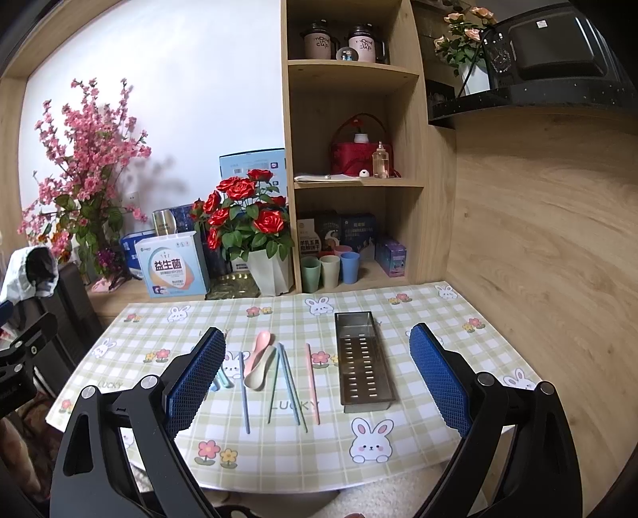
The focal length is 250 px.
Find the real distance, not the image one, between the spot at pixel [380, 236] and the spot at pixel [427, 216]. 31.7 cm
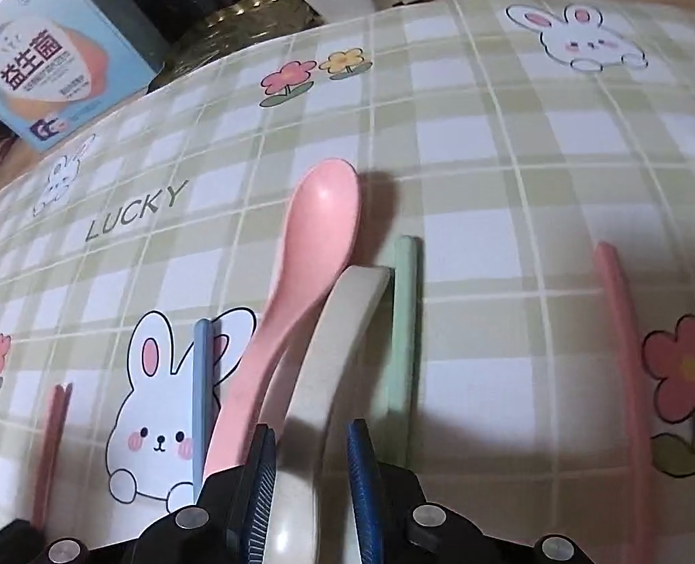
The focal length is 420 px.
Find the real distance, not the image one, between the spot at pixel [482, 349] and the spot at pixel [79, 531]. 19.7 cm
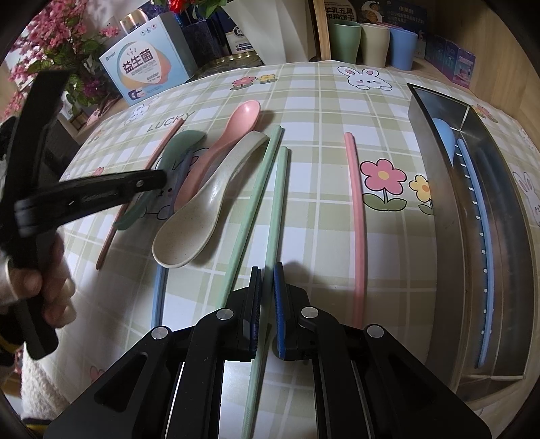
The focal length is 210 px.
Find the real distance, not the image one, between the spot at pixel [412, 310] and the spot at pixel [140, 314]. 19.5 cm
